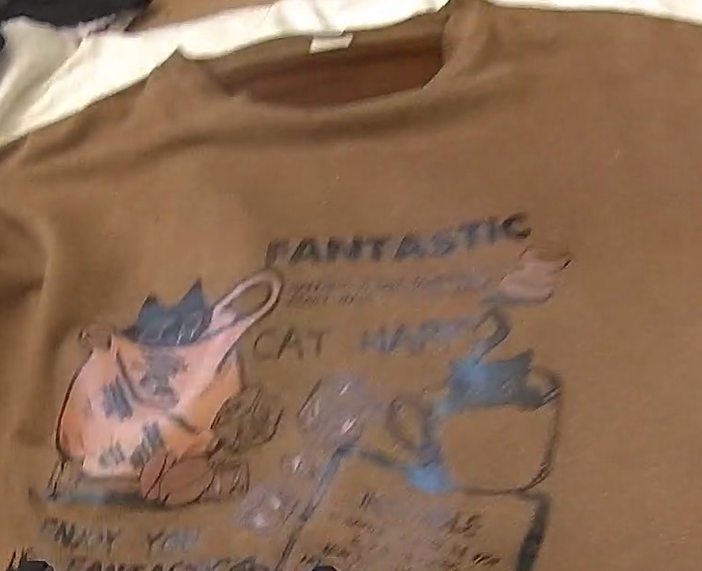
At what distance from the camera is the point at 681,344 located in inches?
9.24

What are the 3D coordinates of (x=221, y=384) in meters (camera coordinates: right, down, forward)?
(-0.052, 0.040, 0.275)

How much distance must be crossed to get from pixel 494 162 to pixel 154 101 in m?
0.218

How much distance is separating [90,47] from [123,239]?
0.258m

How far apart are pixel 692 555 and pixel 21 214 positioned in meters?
0.369

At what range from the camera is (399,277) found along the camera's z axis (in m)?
0.283

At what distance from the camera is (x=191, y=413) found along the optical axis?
10.61 inches

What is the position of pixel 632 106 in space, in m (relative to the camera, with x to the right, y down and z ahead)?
(0.148, -0.096, 0.329)

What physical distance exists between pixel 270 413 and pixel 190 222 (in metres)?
0.116

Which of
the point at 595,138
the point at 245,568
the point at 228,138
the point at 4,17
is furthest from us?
the point at 4,17

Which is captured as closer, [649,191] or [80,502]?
[80,502]

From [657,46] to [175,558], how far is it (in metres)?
0.364

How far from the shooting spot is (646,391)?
22.7cm

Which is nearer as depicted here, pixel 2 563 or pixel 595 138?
pixel 2 563

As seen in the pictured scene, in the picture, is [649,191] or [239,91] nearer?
[649,191]

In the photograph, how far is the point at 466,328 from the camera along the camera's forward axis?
0.263 meters

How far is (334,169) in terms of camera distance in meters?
0.336

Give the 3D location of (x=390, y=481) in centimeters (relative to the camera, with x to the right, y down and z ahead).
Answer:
(1.5, 6.7, 23.6)

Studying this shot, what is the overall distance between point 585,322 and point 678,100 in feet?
0.528

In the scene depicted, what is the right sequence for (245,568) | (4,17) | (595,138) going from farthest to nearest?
(4,17)
(595,138)
(245,568)

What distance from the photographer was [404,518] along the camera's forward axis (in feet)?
0.743

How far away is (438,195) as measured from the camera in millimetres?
310

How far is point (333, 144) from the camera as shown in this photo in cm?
34.8
